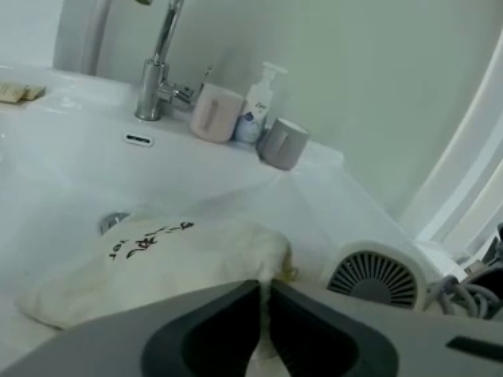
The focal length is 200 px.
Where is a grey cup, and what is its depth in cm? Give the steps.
Position in the image: (283, 144)
Edges: (271, 166), (292, 122)
Span in the image = sqrt((292 - 271)^2 + (166 - 122)^2) = 49 px
Real span ≈ 10.0 cm
Depth = focal length * real span / span in the image = 200 * 10.0 / 49 = 40.8 cm
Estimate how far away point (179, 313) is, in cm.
7.0
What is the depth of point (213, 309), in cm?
7.4
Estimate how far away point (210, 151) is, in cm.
37.3
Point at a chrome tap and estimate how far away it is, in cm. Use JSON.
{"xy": [152, 89], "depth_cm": 32.2}
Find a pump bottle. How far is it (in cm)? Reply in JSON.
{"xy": [256, 101], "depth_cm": 38.1}
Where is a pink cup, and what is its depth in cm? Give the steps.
Position in the image: (217, 112)
Edges: (205, 140), (225, 87)
Span in the image = sqrt((225 - 205)^2 + (140 - 87)^2) = 57 px
Real span ≈ 10.2 cm
Depth = focal length * real span / span in the image = 200 * 10.2 / 57 = 35.8 cm
